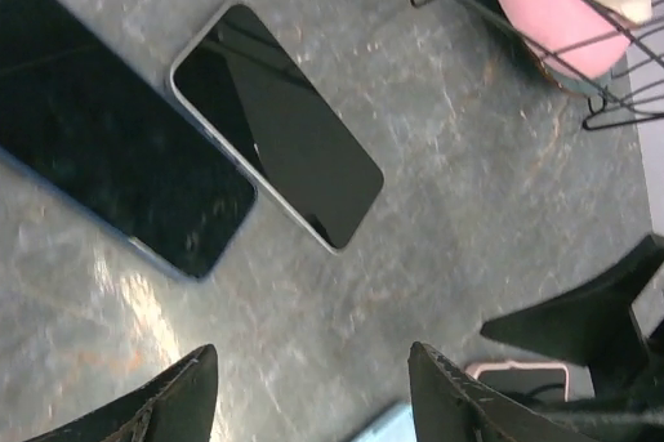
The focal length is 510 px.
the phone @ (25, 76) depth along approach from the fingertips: 0.126 metres
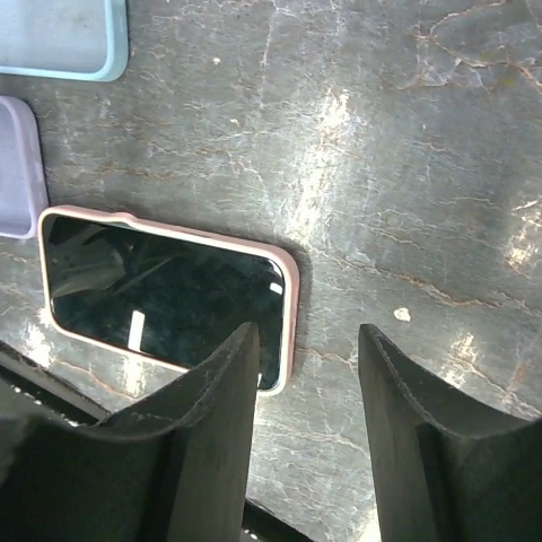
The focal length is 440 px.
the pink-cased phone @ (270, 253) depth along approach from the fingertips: 0.054 metres
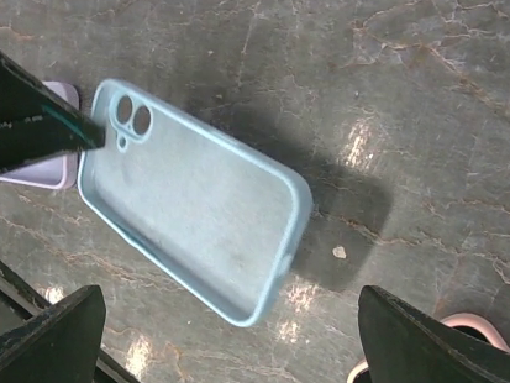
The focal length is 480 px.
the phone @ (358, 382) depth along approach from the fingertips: 0.014 metres
